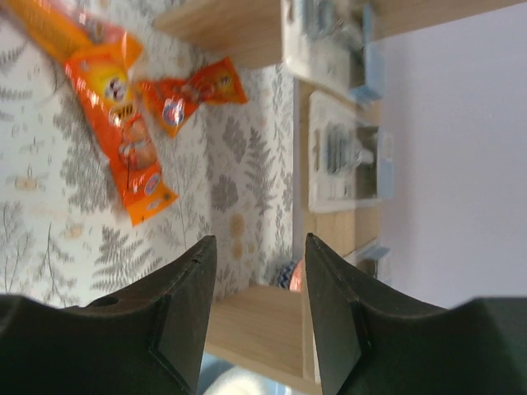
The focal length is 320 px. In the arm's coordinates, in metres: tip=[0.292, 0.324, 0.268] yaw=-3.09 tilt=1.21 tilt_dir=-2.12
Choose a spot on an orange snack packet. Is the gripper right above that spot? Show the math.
Orange snack packet: at (95, 72)
Going straight down, the gripper lands at: (32, 223)
Offset right in the picture ≈ 0.036 m
Offset up in the picture ≈ 0.141 m
Picture right, in the arm's axes = (cos(yaw), sin(yaw)) = (cos(-3.09), sin(-3.09)) = (-0.999, -0.052)
Picture up, in the arm's axes = (-sin(yaw), cos(yaw)) = (0.052, -0.999)
Move = offset right × picture right + offset up × picture up = 0.036 × (-0.999, -0.052) + 0.141 × (0.052, -0.999) = (-0.029, -0.143) m
New position = tip + move = (0.292, 0.324) + (-0.029, -0.143) = (0.263, 0.181) m
Length of the move = √((-0.029)² + (-0.143)²) = 0.146 m
Lined up (within 0.02 m)? 0.146 ≥ 0.02, so no
